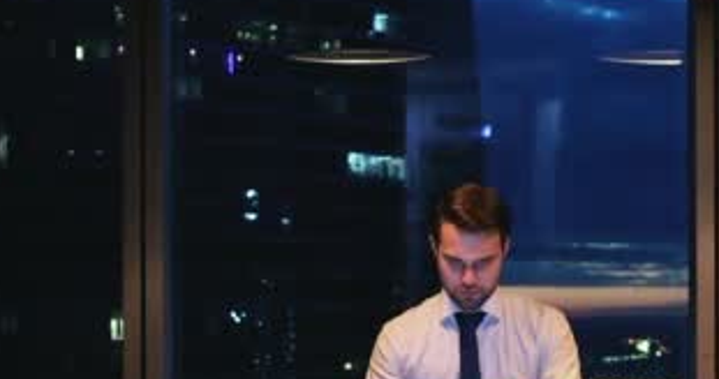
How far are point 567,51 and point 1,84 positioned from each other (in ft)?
6.45

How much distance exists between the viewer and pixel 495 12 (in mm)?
7502

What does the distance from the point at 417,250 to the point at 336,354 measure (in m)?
0.56

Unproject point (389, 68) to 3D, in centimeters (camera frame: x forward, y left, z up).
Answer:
(525, -10, 40)

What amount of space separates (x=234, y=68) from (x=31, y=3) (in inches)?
27.6

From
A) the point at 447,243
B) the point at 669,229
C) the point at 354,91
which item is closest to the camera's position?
the point at 447,243

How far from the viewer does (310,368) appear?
17.7 feet

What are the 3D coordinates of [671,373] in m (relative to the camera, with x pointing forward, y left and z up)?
(4.58, -0.91, -0.53)

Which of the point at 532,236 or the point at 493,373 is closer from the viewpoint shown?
the point at 493,373

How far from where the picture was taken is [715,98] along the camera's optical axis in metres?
4.40

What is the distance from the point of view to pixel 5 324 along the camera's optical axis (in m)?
5.30

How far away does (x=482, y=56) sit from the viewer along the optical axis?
545 cm

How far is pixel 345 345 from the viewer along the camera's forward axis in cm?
596

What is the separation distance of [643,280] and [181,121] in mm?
1552

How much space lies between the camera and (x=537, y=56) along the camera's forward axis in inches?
223

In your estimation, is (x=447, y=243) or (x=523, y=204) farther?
(x=523, y=204)

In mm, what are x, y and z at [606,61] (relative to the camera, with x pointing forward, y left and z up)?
(5071, -789, 410)

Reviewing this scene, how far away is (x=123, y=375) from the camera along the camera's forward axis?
4577 mm

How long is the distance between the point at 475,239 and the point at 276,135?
2.28 metres

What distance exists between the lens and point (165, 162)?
4.57 m

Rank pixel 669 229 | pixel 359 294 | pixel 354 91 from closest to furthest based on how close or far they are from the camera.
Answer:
pixel 669 229, pixel 354 91, pixel 359 294

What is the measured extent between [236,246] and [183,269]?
59 centimetres
